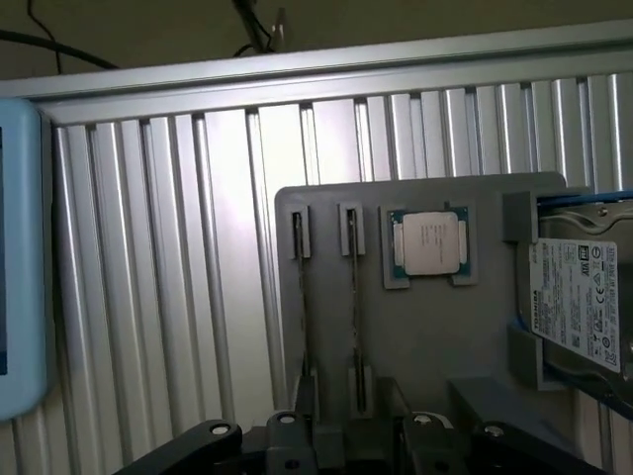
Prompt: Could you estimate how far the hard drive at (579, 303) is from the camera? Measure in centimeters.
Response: Roughly 20.4 cm.

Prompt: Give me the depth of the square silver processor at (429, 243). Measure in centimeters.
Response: 26.3 cm, roughly.

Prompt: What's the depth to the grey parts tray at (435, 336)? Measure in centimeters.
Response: 27.8 cm, roughly.

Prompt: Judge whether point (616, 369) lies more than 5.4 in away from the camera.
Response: yep

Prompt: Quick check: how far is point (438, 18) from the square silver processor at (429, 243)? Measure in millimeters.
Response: That's roughly 1100 mm.

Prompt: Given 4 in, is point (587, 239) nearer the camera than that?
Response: nope

